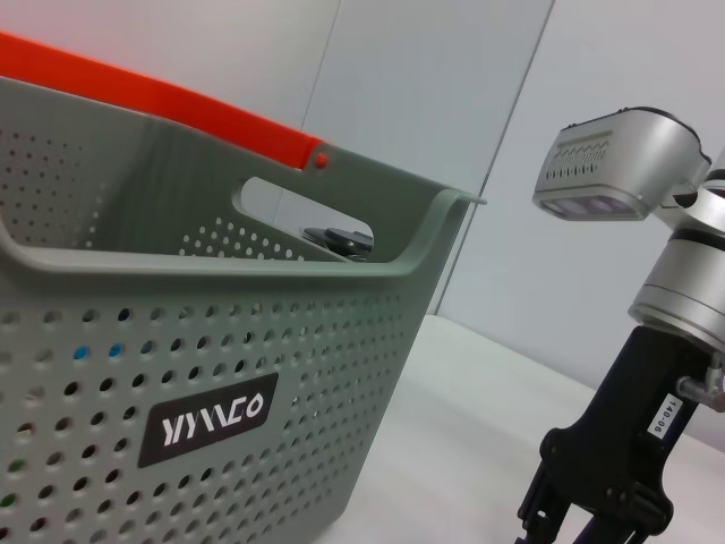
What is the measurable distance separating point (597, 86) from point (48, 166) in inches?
26.51

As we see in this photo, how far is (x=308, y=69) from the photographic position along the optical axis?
0.593 metres

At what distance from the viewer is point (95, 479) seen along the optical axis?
19.6cm

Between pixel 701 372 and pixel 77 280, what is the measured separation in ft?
1.021

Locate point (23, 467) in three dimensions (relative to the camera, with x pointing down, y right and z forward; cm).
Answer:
(4.8, -8.3, 17.5)

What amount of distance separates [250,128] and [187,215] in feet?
0.247

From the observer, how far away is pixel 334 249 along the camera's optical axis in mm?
543

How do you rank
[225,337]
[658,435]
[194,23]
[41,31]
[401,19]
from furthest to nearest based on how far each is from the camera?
[401,19]
[194,23]
[41,31]
[658,435]
[225,337]

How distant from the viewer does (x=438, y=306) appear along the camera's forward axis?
37.90 inches

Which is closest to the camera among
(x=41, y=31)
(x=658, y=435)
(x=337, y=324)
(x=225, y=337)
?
(x=225, y=337)

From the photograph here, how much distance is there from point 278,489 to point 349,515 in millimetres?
125

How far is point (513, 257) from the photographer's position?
912 mm

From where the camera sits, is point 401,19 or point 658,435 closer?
point 658,435

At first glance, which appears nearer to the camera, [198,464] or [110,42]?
[198,464]

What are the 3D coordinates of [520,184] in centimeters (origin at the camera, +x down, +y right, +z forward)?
(-12.2, 21.6, 90.5)

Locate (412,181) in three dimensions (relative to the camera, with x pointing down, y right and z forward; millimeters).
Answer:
(-54, 32, 387)

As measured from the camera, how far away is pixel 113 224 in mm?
466

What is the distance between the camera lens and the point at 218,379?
223 millimetres

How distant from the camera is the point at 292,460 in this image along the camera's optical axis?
28.7 centimetres

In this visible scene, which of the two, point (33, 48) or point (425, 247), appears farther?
point (33, 48)

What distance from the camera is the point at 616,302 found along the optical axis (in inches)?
33.55

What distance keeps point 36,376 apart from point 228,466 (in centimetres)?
9.5

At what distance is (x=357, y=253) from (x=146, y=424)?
1.164ft
